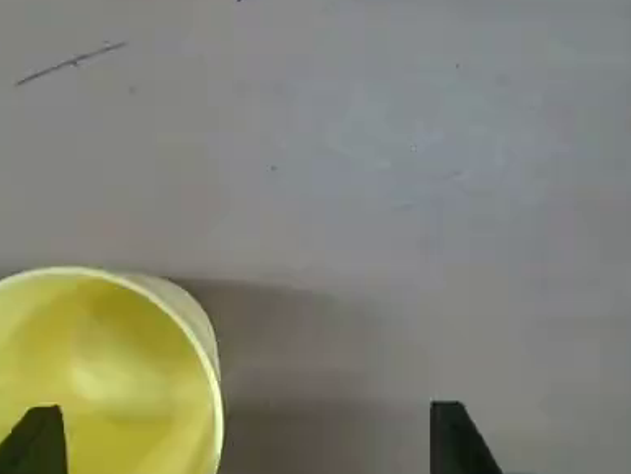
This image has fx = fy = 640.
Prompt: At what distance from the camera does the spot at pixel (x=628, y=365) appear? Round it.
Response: about 24 cm

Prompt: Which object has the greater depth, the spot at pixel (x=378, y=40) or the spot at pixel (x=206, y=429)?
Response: the spot at pixel (x=378, y=40)

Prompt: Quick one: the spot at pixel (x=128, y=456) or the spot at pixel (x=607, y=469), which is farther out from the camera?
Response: the spot at pixel (x=607, y=469)

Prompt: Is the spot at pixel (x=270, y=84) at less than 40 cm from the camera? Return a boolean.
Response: true

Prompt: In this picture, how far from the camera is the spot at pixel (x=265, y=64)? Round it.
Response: about 23 cm

